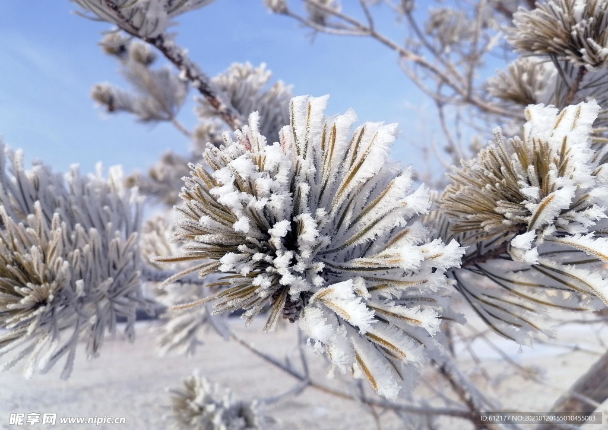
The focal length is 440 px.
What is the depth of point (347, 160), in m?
0.14
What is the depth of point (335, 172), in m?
0.15
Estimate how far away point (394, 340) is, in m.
0.14
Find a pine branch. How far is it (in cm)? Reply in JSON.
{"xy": [198, 79], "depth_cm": 25.1}
